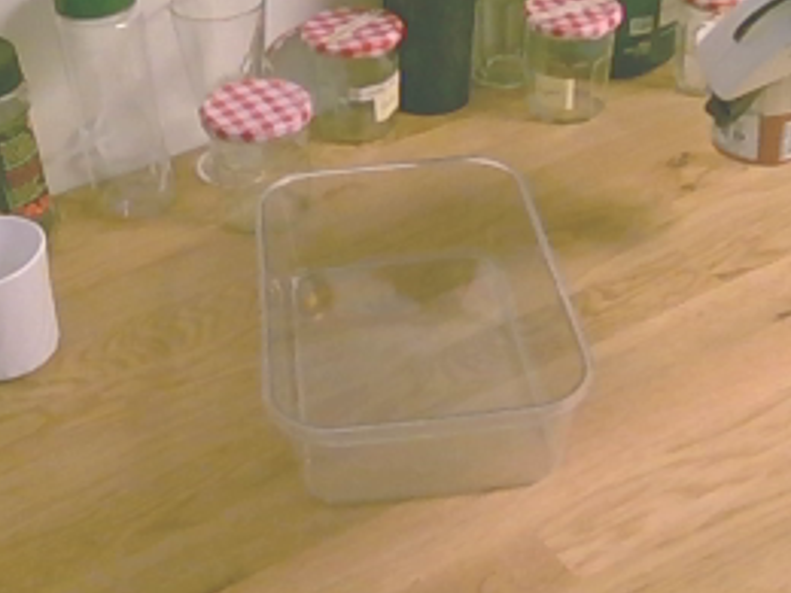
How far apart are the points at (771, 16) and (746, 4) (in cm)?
1.7
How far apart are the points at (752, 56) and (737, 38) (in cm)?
1.4
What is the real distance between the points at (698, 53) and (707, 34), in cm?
1.4
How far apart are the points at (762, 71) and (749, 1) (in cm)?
4.5
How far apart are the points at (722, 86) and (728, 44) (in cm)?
2.6
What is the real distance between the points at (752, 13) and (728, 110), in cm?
15.8
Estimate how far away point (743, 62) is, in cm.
64.1
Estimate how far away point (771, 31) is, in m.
0.621
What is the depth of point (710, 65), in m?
0.664
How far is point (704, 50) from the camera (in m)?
0.664
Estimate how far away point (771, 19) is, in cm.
62.1
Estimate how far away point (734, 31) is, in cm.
62.9
